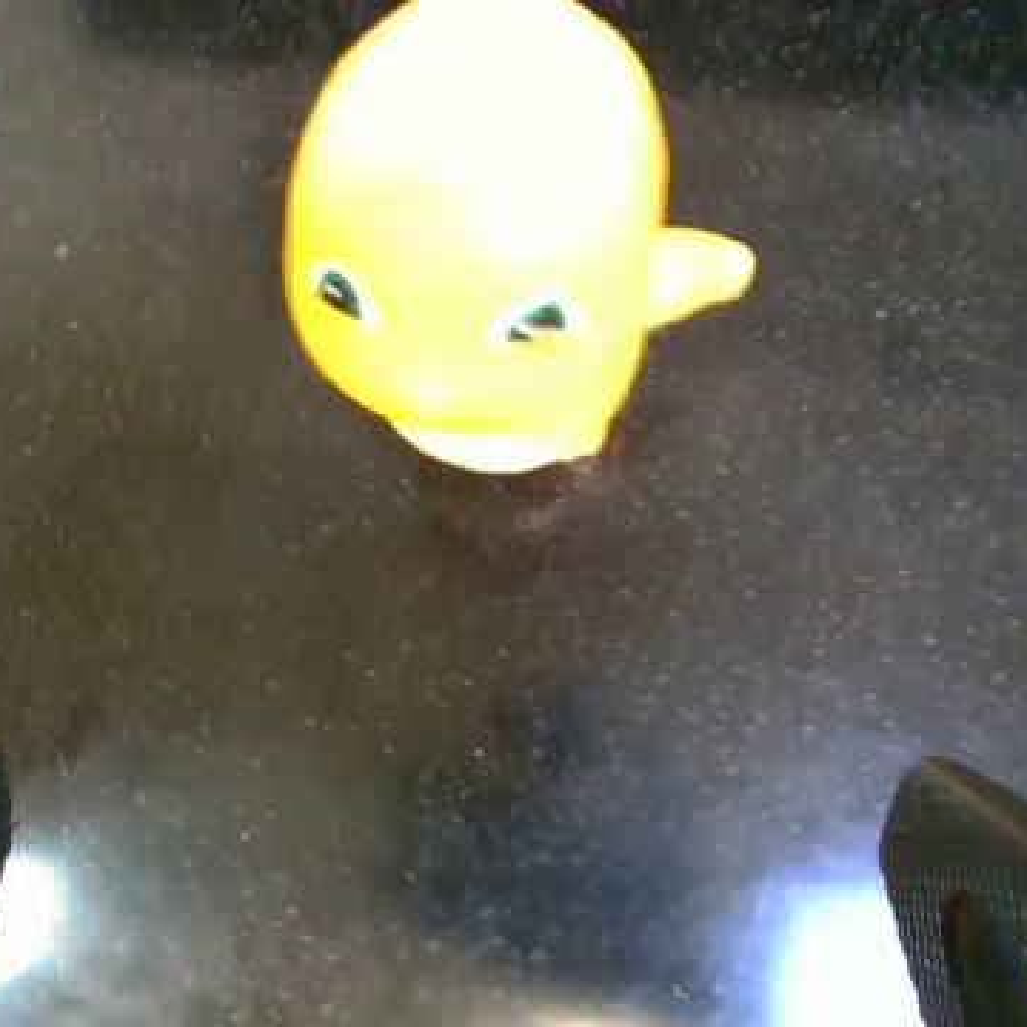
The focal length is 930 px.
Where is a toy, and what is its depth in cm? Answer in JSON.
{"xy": [477, 232], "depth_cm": 12.7}
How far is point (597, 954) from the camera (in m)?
0.229
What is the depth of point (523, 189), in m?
0.127
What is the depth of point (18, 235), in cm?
29.5
